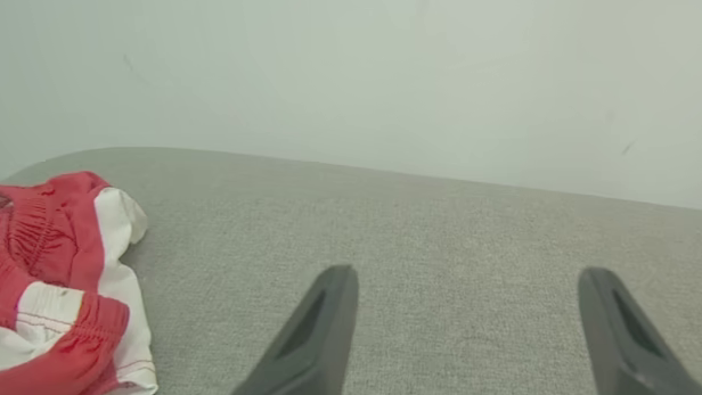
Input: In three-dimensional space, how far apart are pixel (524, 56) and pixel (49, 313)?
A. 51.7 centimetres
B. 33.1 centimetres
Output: A.
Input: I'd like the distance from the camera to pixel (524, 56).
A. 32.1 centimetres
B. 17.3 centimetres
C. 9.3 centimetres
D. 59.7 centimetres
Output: D.
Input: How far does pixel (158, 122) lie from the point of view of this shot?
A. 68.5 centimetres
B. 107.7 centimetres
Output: A.
